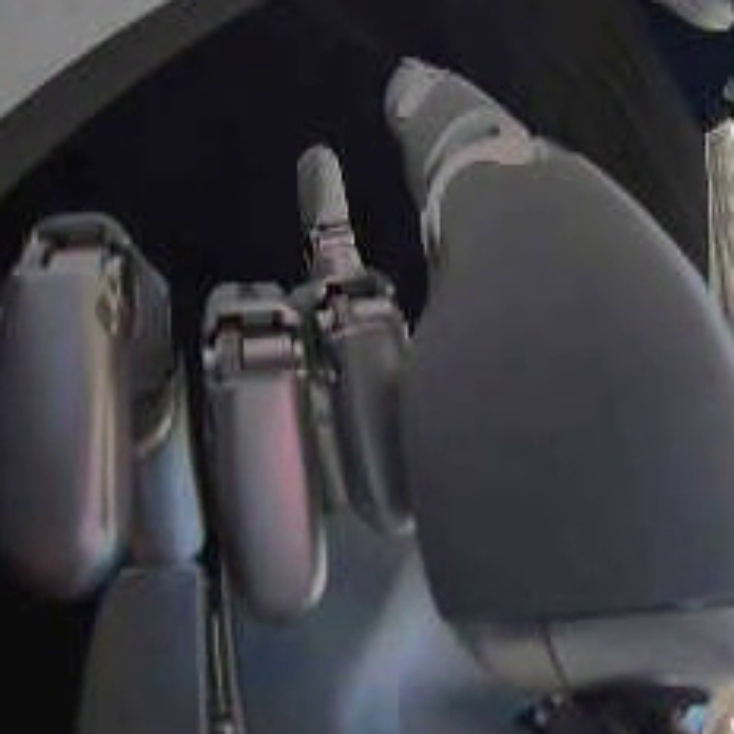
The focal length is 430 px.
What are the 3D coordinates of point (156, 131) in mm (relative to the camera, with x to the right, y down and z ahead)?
(-158, -128, 272)

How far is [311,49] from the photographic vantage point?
1.156 ft

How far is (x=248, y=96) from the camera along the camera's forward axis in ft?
1.04

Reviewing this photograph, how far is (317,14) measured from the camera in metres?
0.35

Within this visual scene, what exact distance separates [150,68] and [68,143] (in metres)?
0.07

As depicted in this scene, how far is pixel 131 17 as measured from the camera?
0.604 feet

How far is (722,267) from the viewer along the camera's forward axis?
72.53 inches

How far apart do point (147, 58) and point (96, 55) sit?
0.04 metres

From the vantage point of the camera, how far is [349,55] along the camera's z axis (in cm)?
38.2

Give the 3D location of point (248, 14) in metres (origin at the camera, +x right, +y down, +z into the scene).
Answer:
(-0.111, -0.233, 0.305)

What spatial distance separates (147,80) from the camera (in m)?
0.26

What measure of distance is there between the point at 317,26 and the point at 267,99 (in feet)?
0.30

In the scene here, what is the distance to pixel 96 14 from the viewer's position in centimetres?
16.1

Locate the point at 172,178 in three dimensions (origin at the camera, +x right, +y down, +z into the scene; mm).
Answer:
(-147, -103, 286)

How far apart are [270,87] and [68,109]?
6.69 inches

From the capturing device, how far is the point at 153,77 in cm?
26.2
